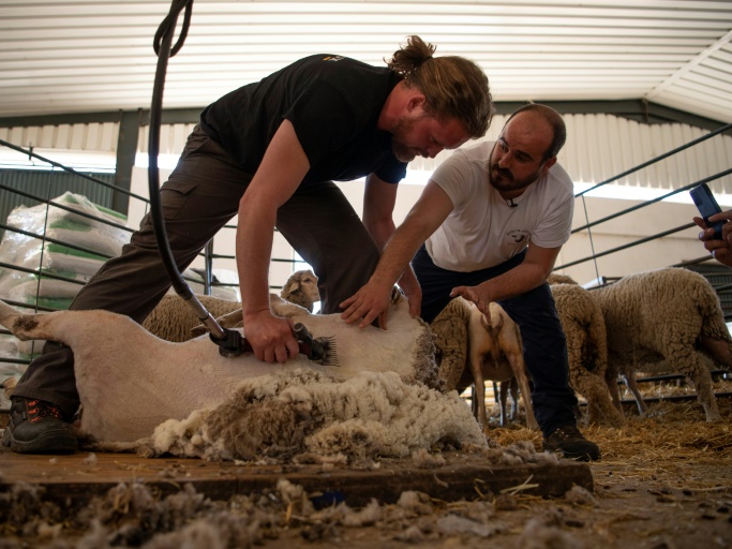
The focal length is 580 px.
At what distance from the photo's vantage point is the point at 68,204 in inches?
206

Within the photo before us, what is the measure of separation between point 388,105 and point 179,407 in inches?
49.6

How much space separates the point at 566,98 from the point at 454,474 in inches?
429

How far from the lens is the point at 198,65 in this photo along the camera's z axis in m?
8.65

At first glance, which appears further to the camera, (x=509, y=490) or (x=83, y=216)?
(x=83, y=216)

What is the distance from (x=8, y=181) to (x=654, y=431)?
1223 cm

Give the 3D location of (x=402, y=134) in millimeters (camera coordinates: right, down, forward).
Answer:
(131, -504, 2112)

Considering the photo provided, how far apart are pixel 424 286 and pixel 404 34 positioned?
6287mm

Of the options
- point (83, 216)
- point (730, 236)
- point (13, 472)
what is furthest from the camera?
point (83, 216)

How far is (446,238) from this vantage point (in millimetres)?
3054

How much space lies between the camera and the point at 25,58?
316 inches

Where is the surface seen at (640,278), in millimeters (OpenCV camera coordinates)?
(2258, 31, 4883)

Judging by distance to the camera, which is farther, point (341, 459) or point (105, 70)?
point (105, 70)

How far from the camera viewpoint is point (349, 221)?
94.2 inches

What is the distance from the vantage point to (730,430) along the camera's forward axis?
3.13 m

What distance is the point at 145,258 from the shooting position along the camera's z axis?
2.14 metres

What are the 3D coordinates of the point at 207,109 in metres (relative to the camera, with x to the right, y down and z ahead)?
(-0.64, -0.66, 2.35)

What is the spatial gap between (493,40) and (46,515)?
8.93 meters

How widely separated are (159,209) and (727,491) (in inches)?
67.5

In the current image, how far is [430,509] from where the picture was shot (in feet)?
4.13

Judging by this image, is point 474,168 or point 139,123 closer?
point 474,168

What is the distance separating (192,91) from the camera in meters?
9.39

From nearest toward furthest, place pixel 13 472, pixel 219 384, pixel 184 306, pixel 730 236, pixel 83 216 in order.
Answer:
pixel 13 472 < pixel 219 384 < pixel 730 236 < pixel 184 306 < pixel 83 216
